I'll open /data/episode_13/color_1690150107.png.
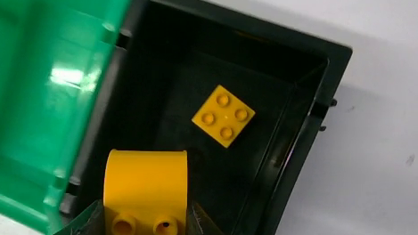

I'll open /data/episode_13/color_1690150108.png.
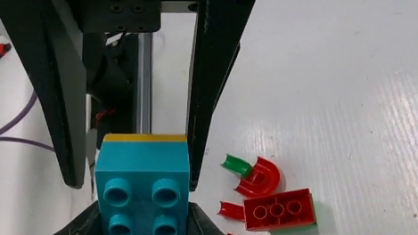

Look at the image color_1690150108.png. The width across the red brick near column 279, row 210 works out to 0.034 m.
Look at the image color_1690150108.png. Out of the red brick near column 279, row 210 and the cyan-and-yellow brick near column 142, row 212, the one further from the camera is the red brick.
